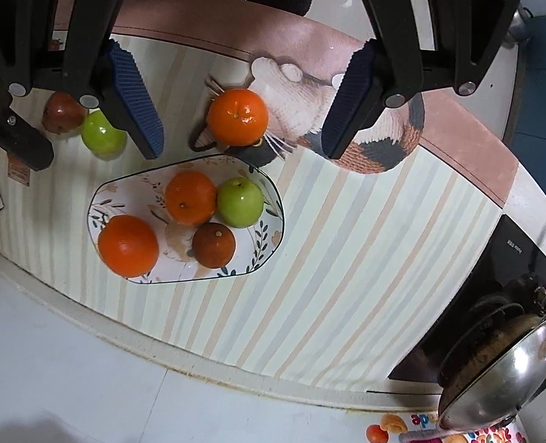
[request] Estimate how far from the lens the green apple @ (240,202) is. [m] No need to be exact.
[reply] 0.28
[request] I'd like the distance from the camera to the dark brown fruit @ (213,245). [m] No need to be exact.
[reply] 0.30
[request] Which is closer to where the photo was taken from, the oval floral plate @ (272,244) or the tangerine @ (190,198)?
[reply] tangerine
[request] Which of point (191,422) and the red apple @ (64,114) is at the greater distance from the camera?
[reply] point (191,422)
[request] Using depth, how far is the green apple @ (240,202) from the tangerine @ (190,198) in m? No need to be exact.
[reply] 0.06
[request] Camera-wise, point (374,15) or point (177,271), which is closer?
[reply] point (374,15)
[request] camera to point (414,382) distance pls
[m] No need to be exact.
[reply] 0.49
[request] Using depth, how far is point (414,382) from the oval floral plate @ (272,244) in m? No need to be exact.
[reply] 0.51
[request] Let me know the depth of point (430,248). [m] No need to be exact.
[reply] 0.37
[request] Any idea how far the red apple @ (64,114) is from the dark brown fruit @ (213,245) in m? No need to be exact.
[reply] 0.26
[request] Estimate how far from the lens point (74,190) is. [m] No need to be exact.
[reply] 0.33
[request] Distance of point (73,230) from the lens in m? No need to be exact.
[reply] 0.36
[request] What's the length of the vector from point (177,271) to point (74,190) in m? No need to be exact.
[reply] 0.21
